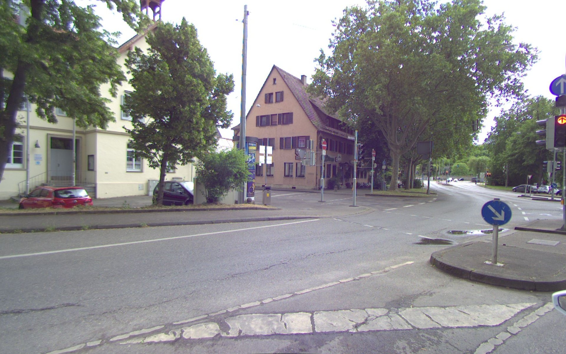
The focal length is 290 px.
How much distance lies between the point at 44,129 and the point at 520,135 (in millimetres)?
74385

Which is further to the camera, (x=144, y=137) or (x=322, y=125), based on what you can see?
(x=322, y=125)

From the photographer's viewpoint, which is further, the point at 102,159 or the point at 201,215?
the point at 102,159

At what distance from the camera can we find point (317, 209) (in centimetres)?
1339

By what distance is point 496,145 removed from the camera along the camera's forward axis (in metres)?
73.5

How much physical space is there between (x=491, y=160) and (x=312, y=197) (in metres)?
71.4

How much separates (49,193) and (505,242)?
15946 mm

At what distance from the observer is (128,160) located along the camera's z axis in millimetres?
22229

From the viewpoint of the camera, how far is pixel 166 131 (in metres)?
10.4

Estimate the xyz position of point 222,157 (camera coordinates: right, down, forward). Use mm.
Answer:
(-2548, -848, 11763)

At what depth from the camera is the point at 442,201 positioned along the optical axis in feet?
63.8

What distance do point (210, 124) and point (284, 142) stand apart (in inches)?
857

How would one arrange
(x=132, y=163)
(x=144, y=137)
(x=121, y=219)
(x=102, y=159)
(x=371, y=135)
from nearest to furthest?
(x=121, y=219), (x=144, y=137), (x=102, y=159), (x=132, y=163), (x=371, y=135)

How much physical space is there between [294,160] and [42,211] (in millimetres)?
26636

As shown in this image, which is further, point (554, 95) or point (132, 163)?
point (132, 163)

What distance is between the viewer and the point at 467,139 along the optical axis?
41.4 m

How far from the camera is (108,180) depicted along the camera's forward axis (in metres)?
20.9

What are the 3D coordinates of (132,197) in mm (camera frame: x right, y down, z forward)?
(-10762, 1245, 20449)

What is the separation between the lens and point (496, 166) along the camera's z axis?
3078 inches

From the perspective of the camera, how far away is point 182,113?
9.71 meters

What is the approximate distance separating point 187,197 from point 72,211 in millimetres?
6726

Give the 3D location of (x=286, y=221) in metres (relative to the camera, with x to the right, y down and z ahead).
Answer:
(0.04, 1.34, 9.50)

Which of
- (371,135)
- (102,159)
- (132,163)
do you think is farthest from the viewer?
(371,135)
